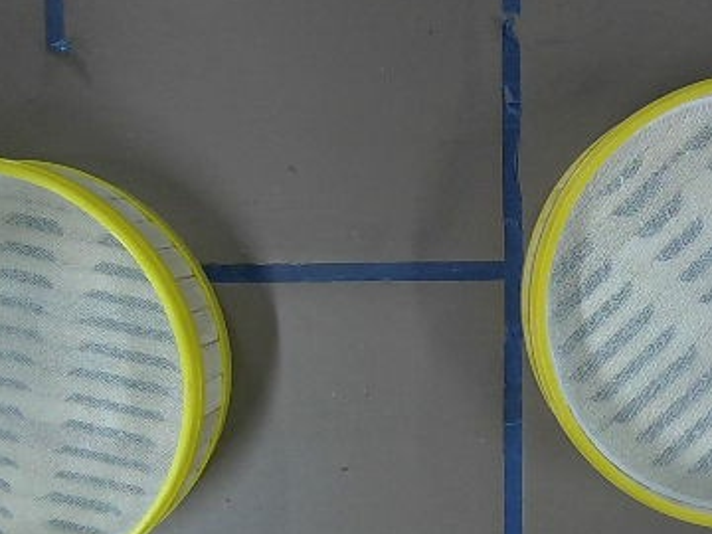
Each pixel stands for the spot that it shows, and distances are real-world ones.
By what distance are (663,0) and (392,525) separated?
1.038 ft

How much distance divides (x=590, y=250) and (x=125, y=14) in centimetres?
27.5

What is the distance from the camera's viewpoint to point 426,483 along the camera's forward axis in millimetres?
500

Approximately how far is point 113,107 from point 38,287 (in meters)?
0.104

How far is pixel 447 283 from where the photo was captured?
0.497 m

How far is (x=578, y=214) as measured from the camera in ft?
1.515

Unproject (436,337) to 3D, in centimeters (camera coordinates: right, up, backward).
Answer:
(4.4, -3.8, -49.8)

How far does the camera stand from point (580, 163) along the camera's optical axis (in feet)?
1.414

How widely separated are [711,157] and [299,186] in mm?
214

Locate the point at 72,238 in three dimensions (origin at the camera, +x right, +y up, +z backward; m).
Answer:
(-0.146, 0.014, -0.493)

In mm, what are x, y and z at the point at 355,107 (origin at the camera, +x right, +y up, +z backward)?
(0, 84, -499)

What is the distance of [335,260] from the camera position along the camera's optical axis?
50.2cm

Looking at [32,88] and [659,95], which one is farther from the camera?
[32,88]

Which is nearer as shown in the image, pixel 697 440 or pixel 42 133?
pixel 697 440

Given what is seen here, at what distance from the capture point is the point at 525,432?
1.622ft

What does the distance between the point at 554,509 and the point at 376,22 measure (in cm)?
28.0

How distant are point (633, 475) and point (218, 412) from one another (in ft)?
0.715

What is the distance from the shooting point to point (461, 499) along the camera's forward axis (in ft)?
1.634

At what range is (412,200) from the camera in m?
0.497

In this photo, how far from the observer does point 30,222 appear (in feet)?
1.623
